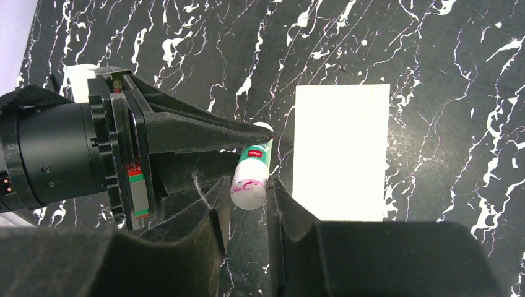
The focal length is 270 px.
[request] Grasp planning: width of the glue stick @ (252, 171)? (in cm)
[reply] About 1.9 centimetres
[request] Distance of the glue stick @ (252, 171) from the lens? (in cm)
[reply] About 14.6 centimetres
